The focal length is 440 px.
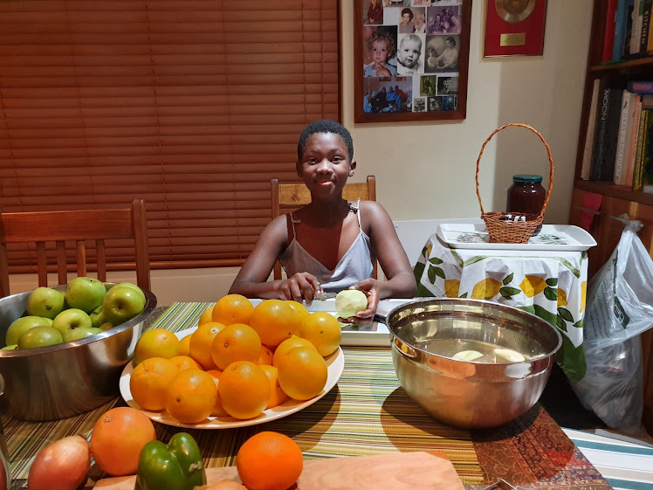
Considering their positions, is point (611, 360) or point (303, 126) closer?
point (611, 360)

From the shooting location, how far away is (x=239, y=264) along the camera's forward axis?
227 cm

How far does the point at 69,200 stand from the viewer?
7.15ft

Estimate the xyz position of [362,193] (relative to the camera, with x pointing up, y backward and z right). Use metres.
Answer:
(0.20, -1.66, 0.14)

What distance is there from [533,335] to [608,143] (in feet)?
5.66

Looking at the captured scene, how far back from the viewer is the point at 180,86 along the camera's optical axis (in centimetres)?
208

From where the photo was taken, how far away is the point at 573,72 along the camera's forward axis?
2081 mm

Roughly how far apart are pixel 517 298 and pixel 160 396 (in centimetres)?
128

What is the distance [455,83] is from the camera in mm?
2059

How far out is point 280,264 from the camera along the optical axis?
159 centimetres

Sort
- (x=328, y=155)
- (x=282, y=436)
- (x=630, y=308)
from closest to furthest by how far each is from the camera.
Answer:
(x=282, y=436) → (x=328, y=155) → (x=630, y=308)

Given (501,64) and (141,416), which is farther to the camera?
(501,64)

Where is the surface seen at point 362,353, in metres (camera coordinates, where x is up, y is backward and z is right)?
(-0.21, -0.84, 0.07)

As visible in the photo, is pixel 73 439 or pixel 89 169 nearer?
pixel 73 439

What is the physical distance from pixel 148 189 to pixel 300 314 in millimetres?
1705

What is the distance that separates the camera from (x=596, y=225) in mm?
1985

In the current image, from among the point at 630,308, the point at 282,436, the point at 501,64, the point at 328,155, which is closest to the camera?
the point at 282,436

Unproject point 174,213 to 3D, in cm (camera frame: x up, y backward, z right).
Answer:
(16, -222, -78)

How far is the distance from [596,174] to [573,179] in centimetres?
14

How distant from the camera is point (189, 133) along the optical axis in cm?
213

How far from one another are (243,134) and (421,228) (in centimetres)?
101

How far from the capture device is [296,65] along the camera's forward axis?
2081 mm

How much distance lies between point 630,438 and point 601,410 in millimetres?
149
